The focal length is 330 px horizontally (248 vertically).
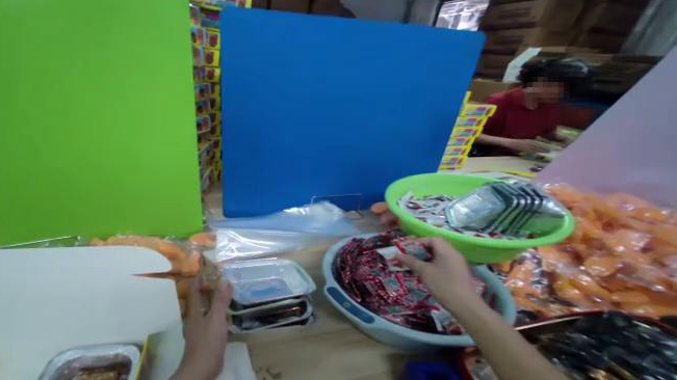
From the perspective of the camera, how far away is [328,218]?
87.0 centimetres

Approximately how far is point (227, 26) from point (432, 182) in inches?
24.16

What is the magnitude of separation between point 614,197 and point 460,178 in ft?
1.111

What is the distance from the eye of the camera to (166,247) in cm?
59.6

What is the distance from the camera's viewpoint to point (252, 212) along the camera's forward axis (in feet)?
2.681

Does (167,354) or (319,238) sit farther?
(319,238)

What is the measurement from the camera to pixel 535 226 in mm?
629

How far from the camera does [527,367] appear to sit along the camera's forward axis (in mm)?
325

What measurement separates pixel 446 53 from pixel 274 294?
74.4 cm

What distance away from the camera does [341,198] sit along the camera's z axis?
0.921 m

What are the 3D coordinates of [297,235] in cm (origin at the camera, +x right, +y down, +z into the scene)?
(-10.3, 14.5, 77.6)

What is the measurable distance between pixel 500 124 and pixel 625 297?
1.563m

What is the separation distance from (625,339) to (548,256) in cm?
20.9

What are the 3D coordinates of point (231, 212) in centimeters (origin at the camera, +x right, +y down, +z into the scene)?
(-27.8, 7.8, 80.5)

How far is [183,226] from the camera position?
663mm

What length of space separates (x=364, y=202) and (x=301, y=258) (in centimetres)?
32.9

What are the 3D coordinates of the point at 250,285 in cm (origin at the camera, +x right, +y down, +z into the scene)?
(-13.8, 19.7, 49.2)

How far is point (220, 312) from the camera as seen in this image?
36.5 cm

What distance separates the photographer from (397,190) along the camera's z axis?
748 millimetres
